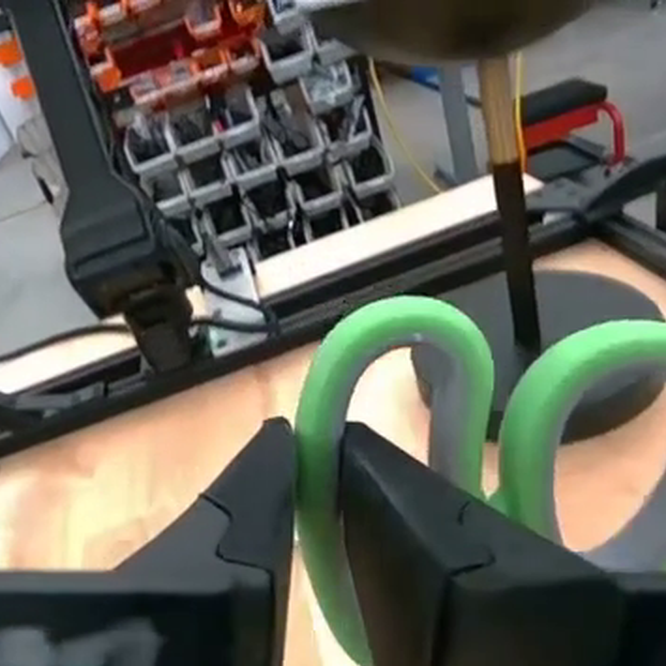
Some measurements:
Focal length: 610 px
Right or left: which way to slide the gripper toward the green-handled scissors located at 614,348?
Right, no doubt.
